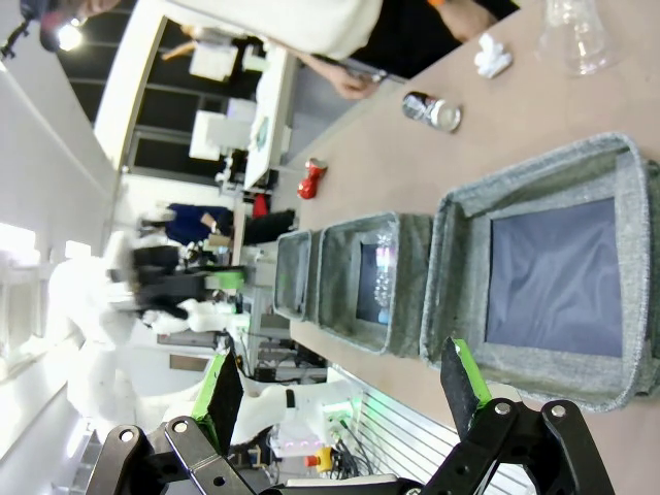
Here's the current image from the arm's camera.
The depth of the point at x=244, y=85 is 592 centimeters.
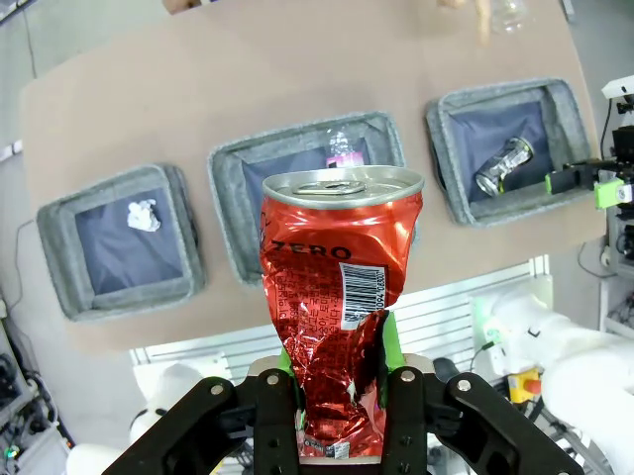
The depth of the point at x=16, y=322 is 153 centimeters.
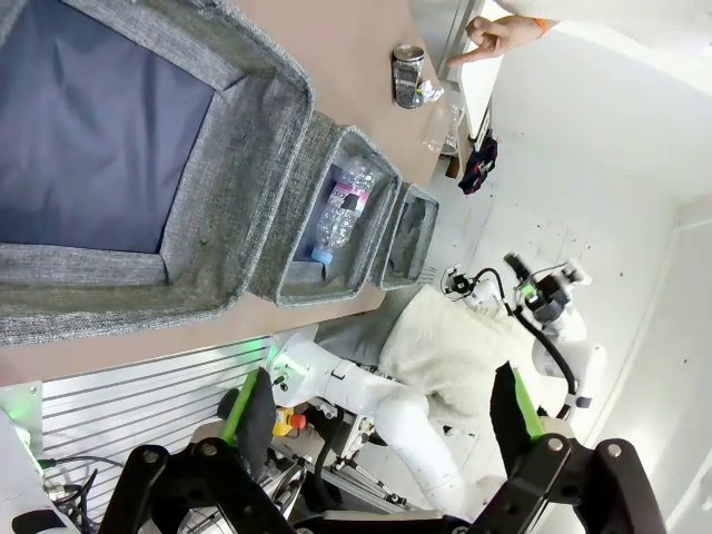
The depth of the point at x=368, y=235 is 68 centimeters.
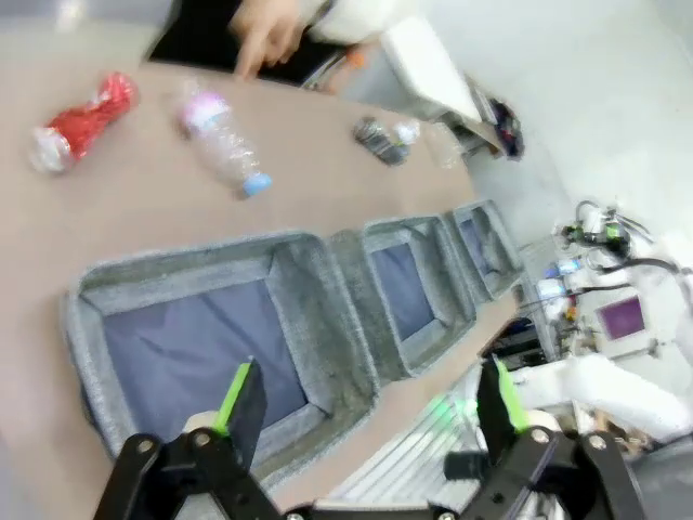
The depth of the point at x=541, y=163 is 329 centimeters.
